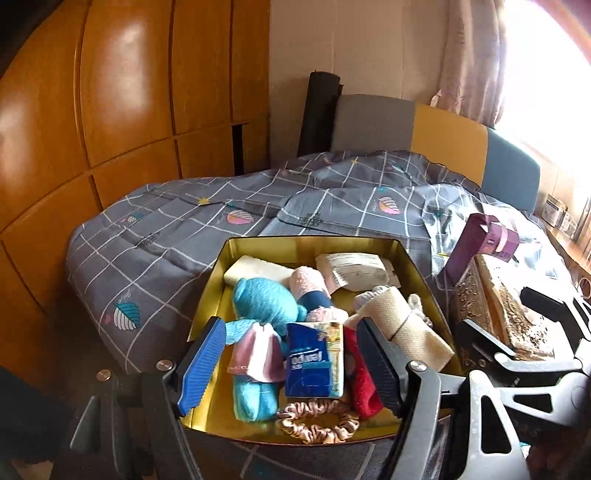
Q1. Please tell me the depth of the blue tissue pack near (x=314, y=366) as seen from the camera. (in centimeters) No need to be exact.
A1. about 19 cm

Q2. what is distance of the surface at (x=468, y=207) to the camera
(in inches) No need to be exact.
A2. about 23 in

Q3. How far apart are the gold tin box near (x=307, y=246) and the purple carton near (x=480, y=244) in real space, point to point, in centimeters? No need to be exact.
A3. about 29 cm

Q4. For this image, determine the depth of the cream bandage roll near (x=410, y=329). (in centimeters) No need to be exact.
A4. about 19 cm

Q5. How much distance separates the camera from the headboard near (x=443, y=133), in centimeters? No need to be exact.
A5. about 74 cm

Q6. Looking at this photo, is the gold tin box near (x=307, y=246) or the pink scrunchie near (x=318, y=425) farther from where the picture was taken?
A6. the gold tin box

